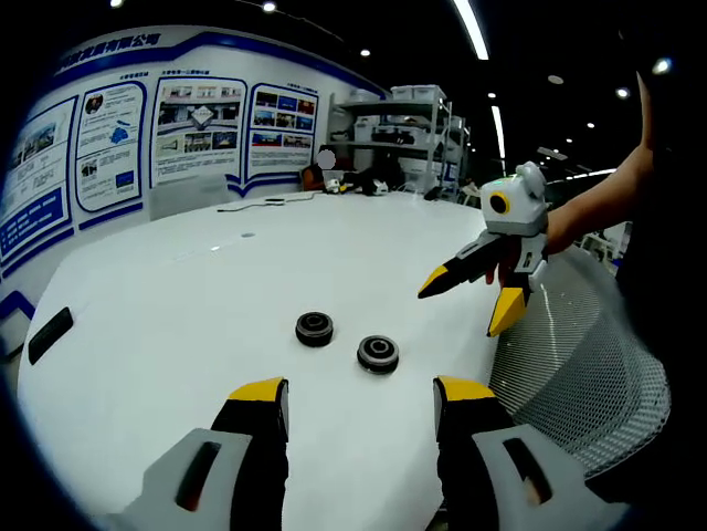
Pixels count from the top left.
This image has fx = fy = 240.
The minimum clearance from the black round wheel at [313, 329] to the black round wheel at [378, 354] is 4 centimetres.
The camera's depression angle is 25°.
